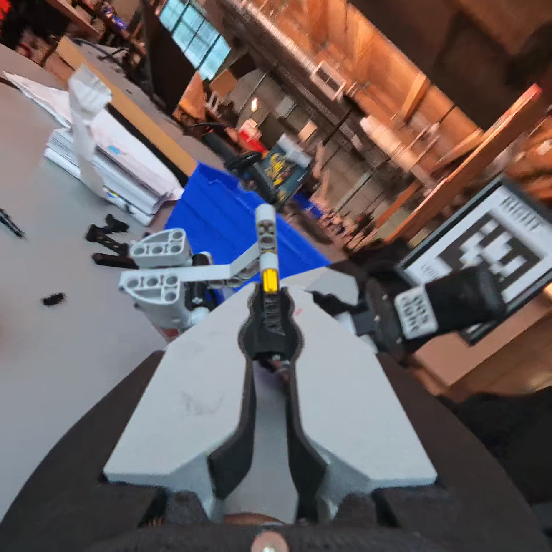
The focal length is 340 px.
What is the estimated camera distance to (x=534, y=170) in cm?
481.1

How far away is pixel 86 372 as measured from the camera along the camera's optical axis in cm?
19.7

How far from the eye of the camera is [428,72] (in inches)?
154.60

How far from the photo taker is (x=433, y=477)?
0.059 meters

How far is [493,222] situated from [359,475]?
85.6 cm

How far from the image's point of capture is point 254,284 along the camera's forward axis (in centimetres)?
13.0

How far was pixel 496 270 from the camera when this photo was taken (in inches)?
29.41

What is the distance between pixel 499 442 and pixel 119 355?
0.362 meters

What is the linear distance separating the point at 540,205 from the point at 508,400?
56.7cm

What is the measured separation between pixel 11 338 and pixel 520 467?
1.288 feet

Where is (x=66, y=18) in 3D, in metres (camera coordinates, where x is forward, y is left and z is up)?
(1.935, 1.086, 1.293)

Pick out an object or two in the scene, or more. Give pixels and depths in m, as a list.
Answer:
- yellow-tipped pin (269, 281): 0.133 m
- blue bin (228, 218): 0.454 m

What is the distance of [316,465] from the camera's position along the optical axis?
64 mm

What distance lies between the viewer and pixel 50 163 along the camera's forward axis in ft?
1.291

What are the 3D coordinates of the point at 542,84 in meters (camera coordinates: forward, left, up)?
(3.401, -2.444, 1.698)
